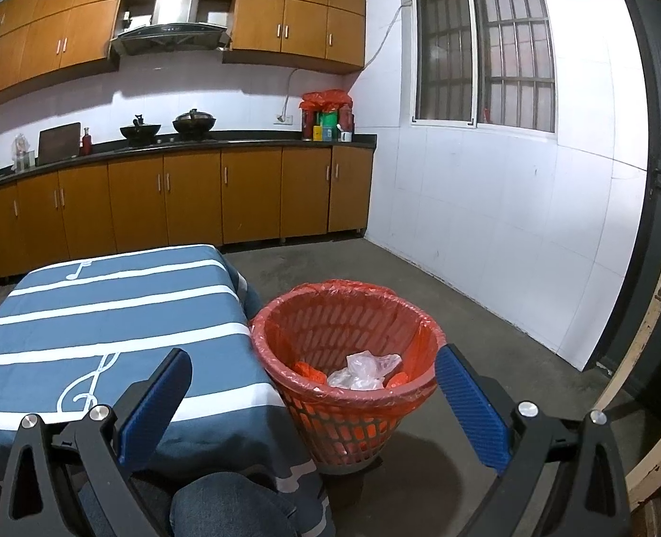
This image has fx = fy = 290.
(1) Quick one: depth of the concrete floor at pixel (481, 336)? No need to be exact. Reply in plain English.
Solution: Roughly 1.2 m.
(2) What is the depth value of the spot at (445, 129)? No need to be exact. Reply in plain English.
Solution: Close to 1.6 m.
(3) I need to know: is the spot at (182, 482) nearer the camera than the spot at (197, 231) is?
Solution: Yes
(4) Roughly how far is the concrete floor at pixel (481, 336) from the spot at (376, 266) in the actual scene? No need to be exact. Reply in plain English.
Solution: approx 0.9 m
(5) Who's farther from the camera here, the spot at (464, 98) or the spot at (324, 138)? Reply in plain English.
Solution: That's the spot at (324, 138).
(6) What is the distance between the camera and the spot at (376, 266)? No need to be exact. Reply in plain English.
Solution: 1.9 m or so.
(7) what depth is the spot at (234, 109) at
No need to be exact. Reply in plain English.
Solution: 2.0 m from the camera.
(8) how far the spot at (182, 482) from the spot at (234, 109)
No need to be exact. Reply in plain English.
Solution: It's about 2.4 m.
